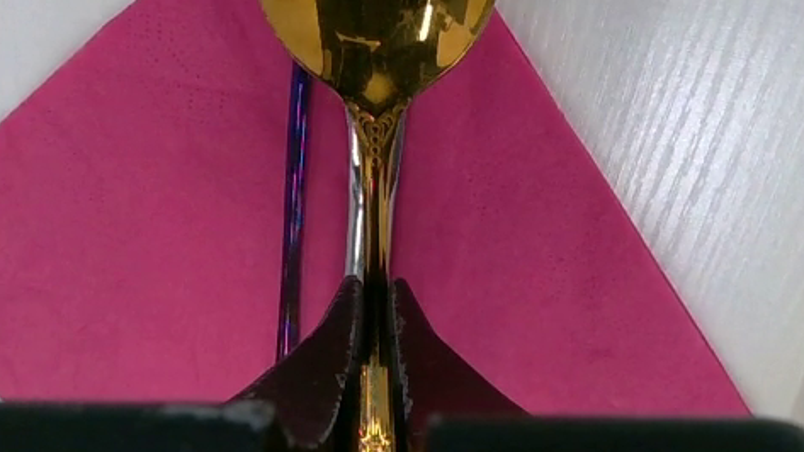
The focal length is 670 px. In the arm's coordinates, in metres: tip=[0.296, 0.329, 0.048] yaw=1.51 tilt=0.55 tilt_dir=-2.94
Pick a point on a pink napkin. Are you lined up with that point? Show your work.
Pink napkin: at (92, 259)
Going straight down, the gripper lands at: (397, 243)
Offset right in the image ≈ -0.091 m
Offset up in the image ≈ -0.011 m
Image right, in the arm's axes = (cos(yaw), sin(yaw)) = (cos(1.51), sin(1.51)) = (0.061, 0.998)
Image up, in the arm's axes = (-sin(yaw), cos(yaw)) = (-0.998, 0.061)
Move = offset right × image right + offset up × image up = -0.091 × (0.061, 0.998) + (-0.011) × (-0.998, 0.061) = (0.005, -0.091) m
Goal = tip + move = (0.296, 0.329) + (0.005, -0.091) = (0.301, 0.238) m
Length of the move = √(0.005² + (-0.091)²) = 0.091 m
Lined up (within 0.02 m)? 0.091 ≥ 0.02, so no
